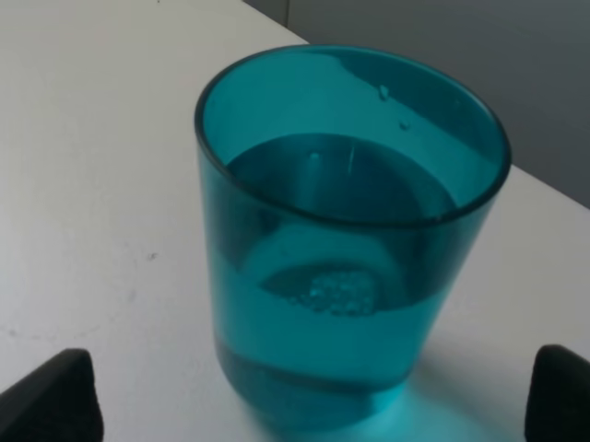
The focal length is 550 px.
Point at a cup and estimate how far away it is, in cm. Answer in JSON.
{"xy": [350, 229], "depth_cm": 10.6}
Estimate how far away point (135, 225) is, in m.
0.229
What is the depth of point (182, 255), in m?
0.220
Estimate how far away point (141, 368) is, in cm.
18.5
